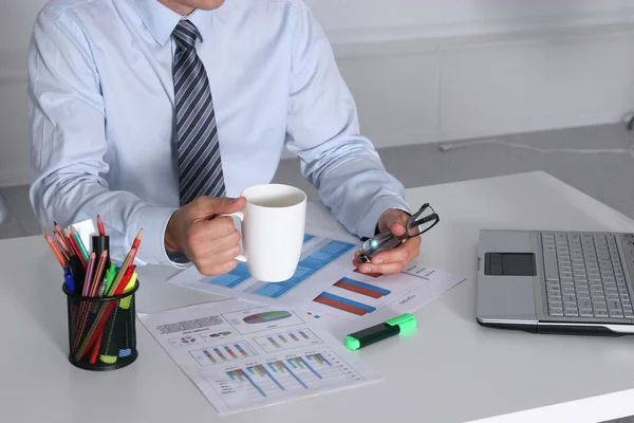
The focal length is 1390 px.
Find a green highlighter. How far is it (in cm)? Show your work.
Location: (380, 331)
Opposite edges: (343, 344), (415, 318)
Apparent size = sqrt((415 - 343)^2 + (344 - 318)^2) = 77 px
True size: about 9.2 cm
Depth = focal length * true size / apparent size = 1390 * 9.2 / 77 = 166.1 cm
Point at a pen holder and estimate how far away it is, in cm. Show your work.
Location: (101, 330)
Opposite edges: (98, 297), (106, 369)
Apparent size = sqrt((106 - 98)^2 + (369 - 297)^2) = 72 px
True size: about 8.4 cm
Depth = focal length * true size / apparent size = 1390 * 8.4 / 72 = 162.2 cm
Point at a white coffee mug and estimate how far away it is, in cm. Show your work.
Location: (273, 231)
Opposite edges: (269, 281), (275, 184)
Apparent size = sqrt((275 - 269)^2 + (281 - 184)^2) = 97 px
True size: about 12.0 cm
Depth = focal length * true size / apparent size = 1390 * 12.0 / 97 = 172.0 cm
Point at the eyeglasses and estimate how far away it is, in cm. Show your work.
Location: (411, 232)
Opposite edges: (359, 256), (436, 214)
Apparent size = sqrt((436 - 359)^2 + (256 - 214)^2) = 88 px
True size: about 12.2 cm
Depth = focal length * true size / apparent size = 1390 * 12.2 / 88 = 192.7 cm
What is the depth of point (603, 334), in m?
1.70
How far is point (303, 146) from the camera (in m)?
2.28
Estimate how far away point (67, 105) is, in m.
2.02
